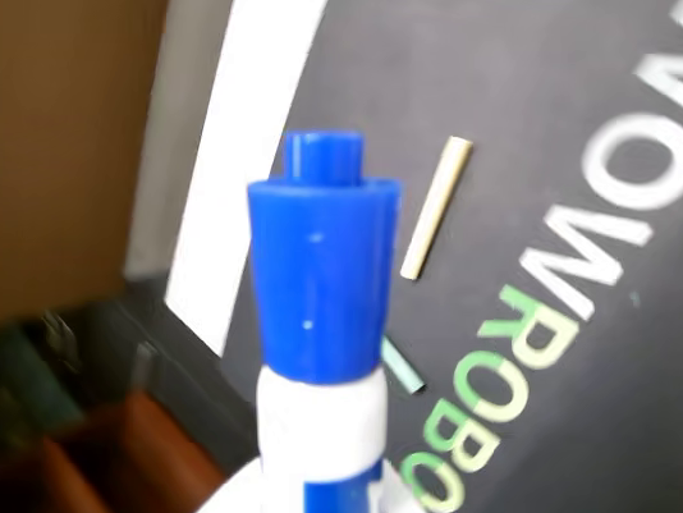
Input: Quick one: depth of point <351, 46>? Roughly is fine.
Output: 27 centimetres
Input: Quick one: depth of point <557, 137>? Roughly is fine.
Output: 21 centimetres
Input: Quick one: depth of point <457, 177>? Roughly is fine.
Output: 24 centimetres
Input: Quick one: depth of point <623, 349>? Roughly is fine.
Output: 21 centimetres
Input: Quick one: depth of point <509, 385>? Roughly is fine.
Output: 25 centimetres
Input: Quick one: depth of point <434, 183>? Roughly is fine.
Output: 25 centimetres
